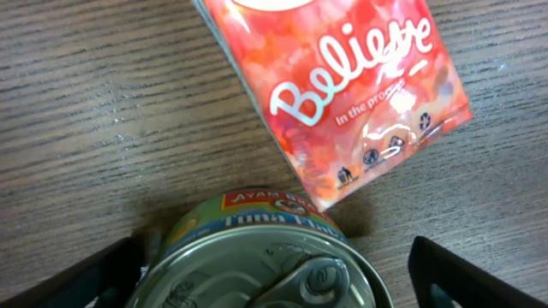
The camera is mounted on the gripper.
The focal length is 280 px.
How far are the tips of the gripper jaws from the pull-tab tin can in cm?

2.2 cm

